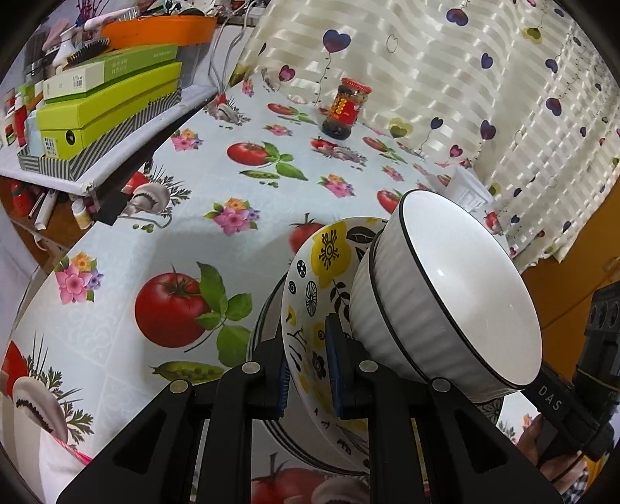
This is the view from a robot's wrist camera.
Of point 115,180 and point 203,294, the one with the larger depth is point 115,180.
Point 234,387 and point 252,123 sit about 0.453 m from each other.
Relative to the camera, point 455,299 sits at a depth of 0.139 m.
Along the optical axis, point 153,248 lies beyond point 234,387 by 0.129 m.
Point 391,268 sits 0.082 m from the camera.
The camera is separated from point 252,123 by 0.394 m.
